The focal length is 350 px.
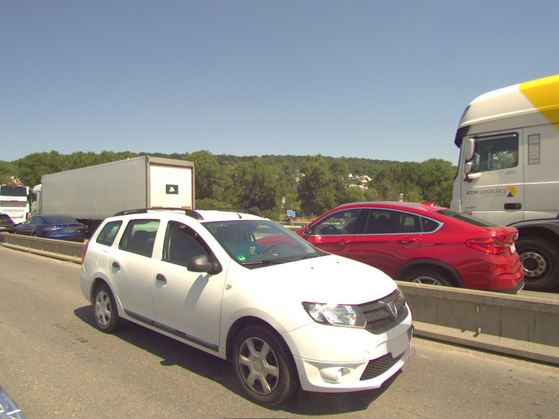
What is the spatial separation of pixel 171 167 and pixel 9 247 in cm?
755

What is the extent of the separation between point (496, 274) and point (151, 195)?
523 inches

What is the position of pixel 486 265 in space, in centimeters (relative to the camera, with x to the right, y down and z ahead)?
(253, 67, 442)

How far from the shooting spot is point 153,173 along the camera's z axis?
14861 millimetres

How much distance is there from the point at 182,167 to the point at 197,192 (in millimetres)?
1403

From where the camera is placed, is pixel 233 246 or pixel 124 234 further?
pixel 233 246

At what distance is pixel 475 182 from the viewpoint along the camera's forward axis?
282 inches

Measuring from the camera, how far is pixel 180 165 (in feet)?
52.2

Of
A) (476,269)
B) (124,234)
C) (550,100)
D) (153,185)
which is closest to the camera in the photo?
(124,234)

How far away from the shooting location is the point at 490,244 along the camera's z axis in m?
4.50

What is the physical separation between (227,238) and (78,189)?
18.0 m

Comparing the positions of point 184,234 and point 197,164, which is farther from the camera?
point 197,164

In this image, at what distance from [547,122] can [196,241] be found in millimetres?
6474

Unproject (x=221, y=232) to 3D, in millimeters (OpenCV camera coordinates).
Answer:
(-862, 331, 5070)

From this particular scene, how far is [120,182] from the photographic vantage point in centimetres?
1630

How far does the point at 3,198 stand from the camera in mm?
30370

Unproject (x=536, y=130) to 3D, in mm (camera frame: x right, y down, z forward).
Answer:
(4629, -1396, 6564)

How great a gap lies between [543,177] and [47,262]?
42.1 feet

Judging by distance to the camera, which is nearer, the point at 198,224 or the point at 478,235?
the point at 478,235

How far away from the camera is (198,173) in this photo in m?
16.8

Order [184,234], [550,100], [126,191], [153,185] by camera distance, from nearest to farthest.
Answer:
[184,234]
[550,100]
[153,185]
[126,191]

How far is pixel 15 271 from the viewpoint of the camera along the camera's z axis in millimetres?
8769

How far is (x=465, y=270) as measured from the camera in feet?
14.8
